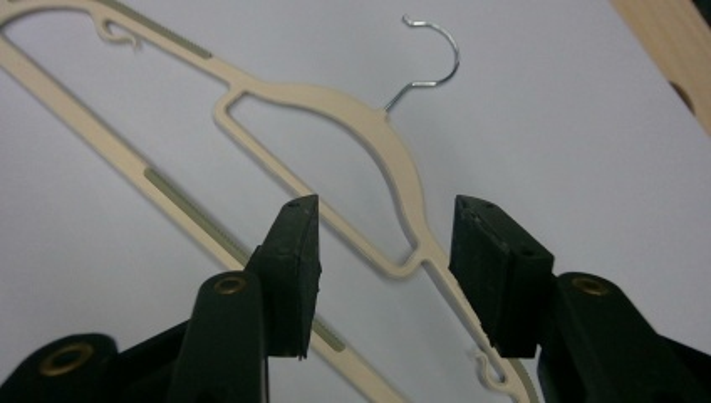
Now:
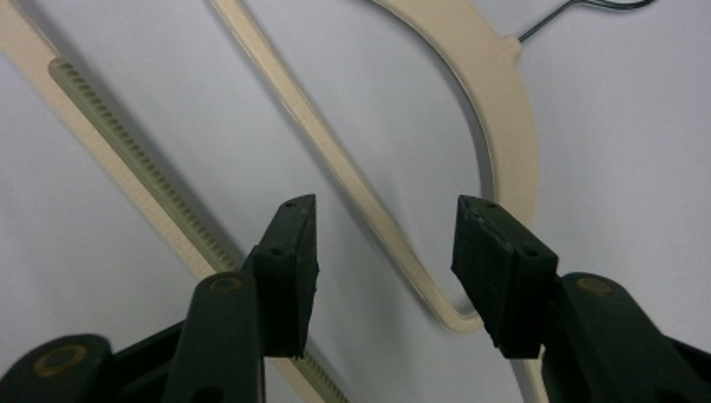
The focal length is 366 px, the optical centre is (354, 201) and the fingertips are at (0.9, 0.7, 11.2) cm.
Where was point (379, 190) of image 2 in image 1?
[337, 209]
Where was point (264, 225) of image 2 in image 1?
[264, 227]
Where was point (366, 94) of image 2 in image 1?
[311, 155]
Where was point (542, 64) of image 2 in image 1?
[402, 119]
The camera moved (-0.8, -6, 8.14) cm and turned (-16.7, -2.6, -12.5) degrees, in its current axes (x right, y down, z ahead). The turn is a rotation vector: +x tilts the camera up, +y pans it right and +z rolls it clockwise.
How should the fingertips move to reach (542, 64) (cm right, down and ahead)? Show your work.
Same point in image 1: (402, 119)
Lens distortion: small
Without the rotation = (402, 119) rotated by (16.7, 2.6, 12.5) degrees = (457, 12)
Shift in x = 457 - 542 = -85 px
Pixels from centre = 457 - 354 = 103 px
Depth = (focal length * move right - pixels from centre * move ahead) / shift = (366 * (-0.8) - 103 * 8.14) / (-85) = (-292.8 - 838.42) / (-85) = -1131.22 / (-85) = 13.3 cm
Right of the camera = (x - centre x) * depth / focal length = (542 - 354) * 13.3 / 366 = 6.8 cm
Down from the camera = (y - centre y) * depth / focal length = (64 - 201) * 13.3 / 366 = -5.0 cm
Offset = (right, down, depth) - fingertips = (6.8, -5.0, 13.3) - (0.9, 0.7, 11.2) = (5.9, -5.7, 2.1) cm
If I closed now, would that point be between the fingertips? no
